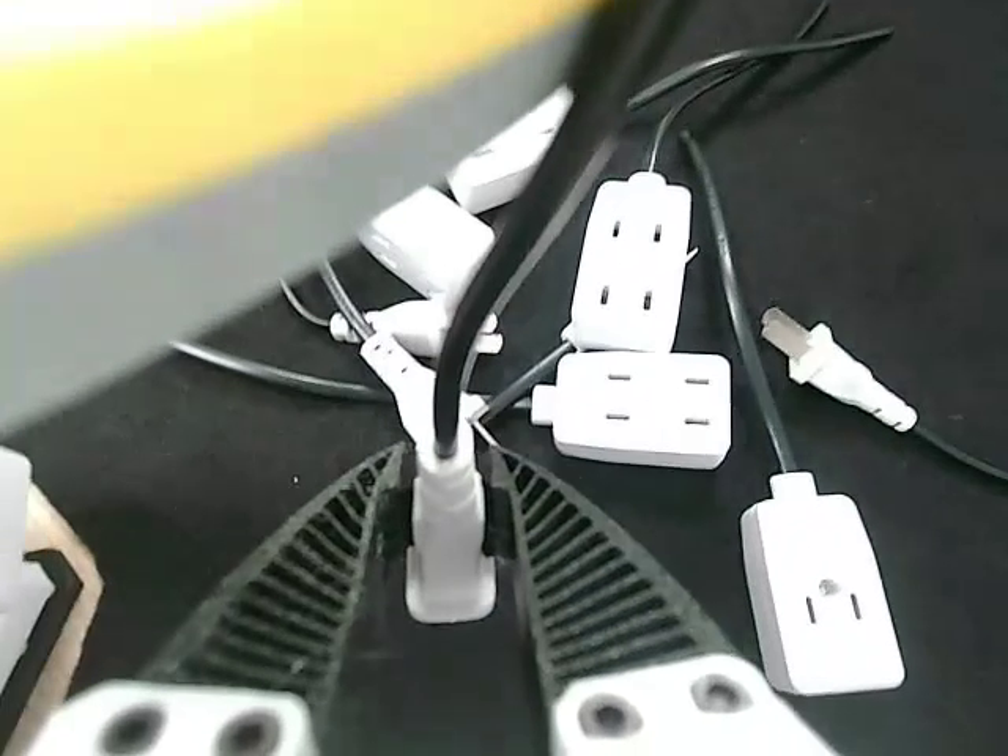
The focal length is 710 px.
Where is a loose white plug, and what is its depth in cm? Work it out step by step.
Position in the image: (835, 364)
Endpoints: (765, 311), (880, 421)
Apparent size = sqrt((880 - 765)^2 + (421 - 311)^2) = 159 px
Actual size ≈ 4.9 cm
Distance = focal length * actual size / apparent size = 710 * 4.9 / 159 = 21.9 cm
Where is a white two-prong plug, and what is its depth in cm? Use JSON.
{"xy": [446, 555], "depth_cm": 12.4}
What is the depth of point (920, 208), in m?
0.250
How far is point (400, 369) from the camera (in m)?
0.206
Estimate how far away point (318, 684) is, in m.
0.079
